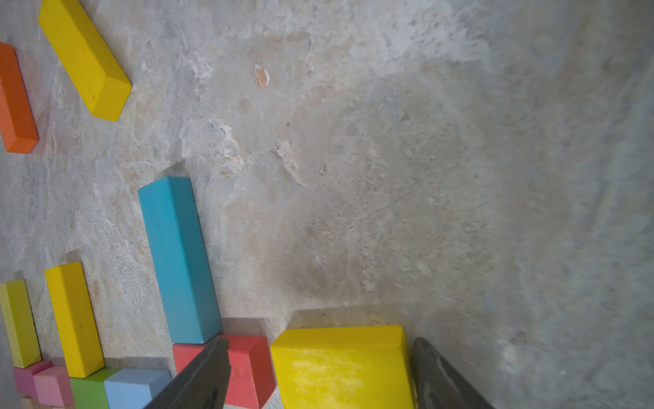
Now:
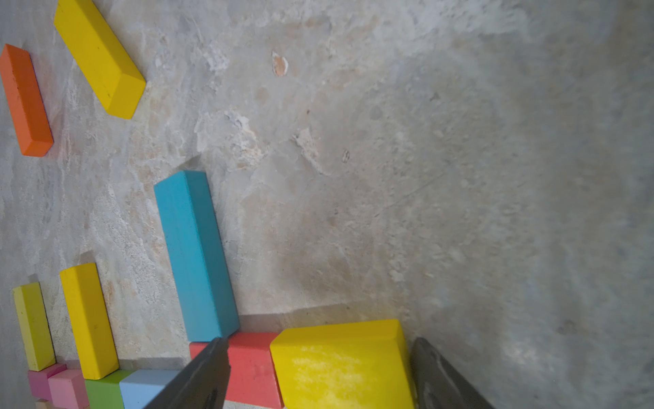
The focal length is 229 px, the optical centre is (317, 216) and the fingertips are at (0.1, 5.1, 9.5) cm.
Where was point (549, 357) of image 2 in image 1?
[503, 365]
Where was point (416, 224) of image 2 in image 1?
[387, 237]
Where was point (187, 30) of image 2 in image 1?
[172, 36]
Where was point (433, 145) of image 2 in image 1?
[403, 163]
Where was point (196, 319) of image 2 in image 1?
[179, 321]
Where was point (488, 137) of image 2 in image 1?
[452, 159]
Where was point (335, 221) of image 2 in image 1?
[312, 231]
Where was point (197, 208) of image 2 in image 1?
[180, 214]
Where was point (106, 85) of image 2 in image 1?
[91, 88]
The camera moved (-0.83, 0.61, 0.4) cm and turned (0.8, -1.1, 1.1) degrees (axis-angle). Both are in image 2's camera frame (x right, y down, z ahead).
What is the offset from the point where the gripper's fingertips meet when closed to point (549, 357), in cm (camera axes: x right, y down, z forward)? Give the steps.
In image 1: (503, 365)
Lens distortion: small
Corrected for the turn = (503, 365) rotated by (-0.8, 1.1, -1.1) degrees = (515, 368)
Disparity in x = 515 - 549 = -34 px
Pixels from centre = 515 - 317 = 198 px
Depth = (focal length * move right - pixels from centre * move ahead) / disparity = (229 * (-0.83) - 198 * 0.4) / (-34) = (-190.07 - 79.2) / (-34) = -269.27 / (-34) = 7.9 cm
Right of the camera ≈ 8.1 cm
Down from the camera ≈ 4.5 cm
Offset = (right, down, depth) - fingertips = (8.1, 4.5, 7.9) - (0.1, 5.1, 9.5) = (8.0, -0.6, -1.6) cm
Between the fingers? no
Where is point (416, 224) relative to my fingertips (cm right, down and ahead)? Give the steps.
In image 1: (387, 237)
Lens distortion: small
Corrected for the turn = (387, 237) rotated by (-0.8, 1.1, -1.1) degrees = (392, 239)
Disparity in x = 392 - 416 = -24 px
Pixels from centre = 392 - 317 = 75 px
Depth = (focal length * move right - pixels from centre * move ahead) / disparity = (229 * (-0.83) - 75 * 0.4) / (-24) = (-190.07 - 30) / (-24) = -220.07 / (-24) = 9.2 cm
Right of the camera = (x - centre x) * depth / focal length = (416 - 317) * 9.2 / 229 = 4.0 cm
Down from the camera = (y - centre y) * depth / focal length = (224 - 216) * 9.2 / 229 = 0.3 cm
Offset = (right, down, depth) - fingertips = (4.0, 0.3, 9.2) - (0.1, 5.1, 9.5) = (3.9, -4.8, -0.3) cm
Between the fingers? no
